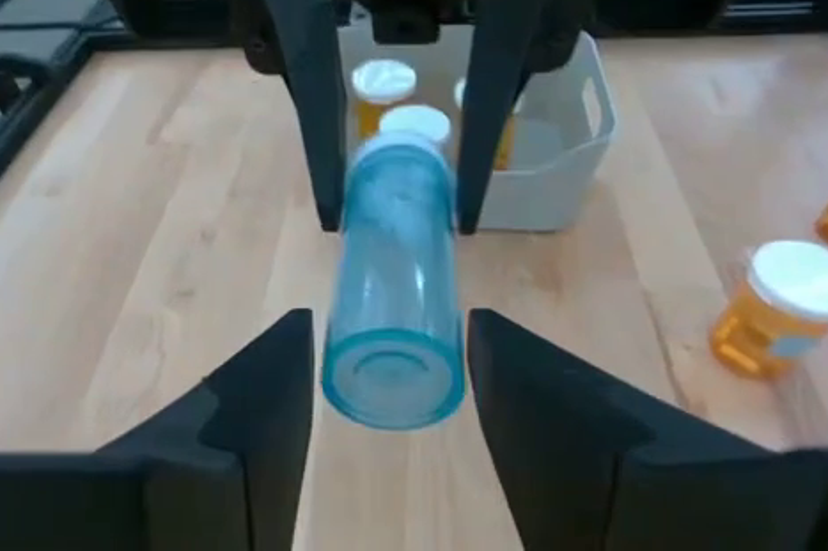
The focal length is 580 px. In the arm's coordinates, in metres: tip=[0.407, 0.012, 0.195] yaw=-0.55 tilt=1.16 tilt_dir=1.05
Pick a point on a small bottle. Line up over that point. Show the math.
Small bottle: at (800, 294)
Going straight down, the gripper lands at: (394, 337)
Offset right in the image ≈ 0.191 m
Offset up in the image ≈ 0.104 m
Image right, in the arm's axes = (cos(yaw), sin(yaw)) = (cos(-0.55), sin(-0.55)) = (0.853, -0.523)
Image up, in the arm's axes = (-sin(yaw), cos(yaw)) = (0.523, 0.853)
Move = offset right · image right + offset up · image up = 0.191 · (0.853, -0.523) + 0.104 · (0.523, 0.853) = (0.217, -0.011) m
Target = tip + move = (0.407, 0.012) + (0.217, -0.011) = (0.624, 0.001) m
Length of the move = √(0.217² + (-0.011)²) = 0.217 m
Lined up before moving (within 0.02 m)? 0.217 ≥ 0.02, so no
